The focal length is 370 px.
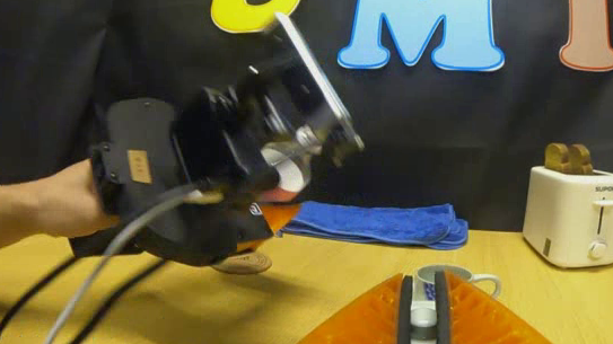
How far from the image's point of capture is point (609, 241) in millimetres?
383

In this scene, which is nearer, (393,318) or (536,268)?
(393,318)

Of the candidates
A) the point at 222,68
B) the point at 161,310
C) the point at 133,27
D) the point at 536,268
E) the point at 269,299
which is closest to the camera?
the point at 161,310

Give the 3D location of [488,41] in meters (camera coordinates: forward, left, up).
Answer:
(0.616, -0.360, 0.302)

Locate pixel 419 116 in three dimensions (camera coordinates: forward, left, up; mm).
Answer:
(698, -229, 127)

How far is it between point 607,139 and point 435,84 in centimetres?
40.5

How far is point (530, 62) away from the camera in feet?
1.927

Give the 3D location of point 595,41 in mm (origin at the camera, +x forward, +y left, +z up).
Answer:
(525, -593, 305)

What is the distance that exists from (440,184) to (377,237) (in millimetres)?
204

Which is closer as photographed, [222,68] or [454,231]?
[454,231]

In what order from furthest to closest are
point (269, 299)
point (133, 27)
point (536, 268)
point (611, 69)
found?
point (133, 27), point (611, 69), point (536, 268), point (269, 299)

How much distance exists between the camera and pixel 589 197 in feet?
1.280

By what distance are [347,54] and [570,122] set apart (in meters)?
0.510

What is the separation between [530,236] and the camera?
0.561 m

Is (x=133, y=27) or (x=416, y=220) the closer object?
(x=416, y=220)

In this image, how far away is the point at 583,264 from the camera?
1.332 ft

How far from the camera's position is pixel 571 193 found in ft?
1.348

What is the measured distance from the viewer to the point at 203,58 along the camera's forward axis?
0.855m

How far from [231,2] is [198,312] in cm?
79.7

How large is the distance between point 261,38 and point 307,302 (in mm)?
664

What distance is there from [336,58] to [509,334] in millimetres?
740

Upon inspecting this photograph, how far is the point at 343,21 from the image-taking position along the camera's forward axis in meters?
0.730

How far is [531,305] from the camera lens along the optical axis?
353mm
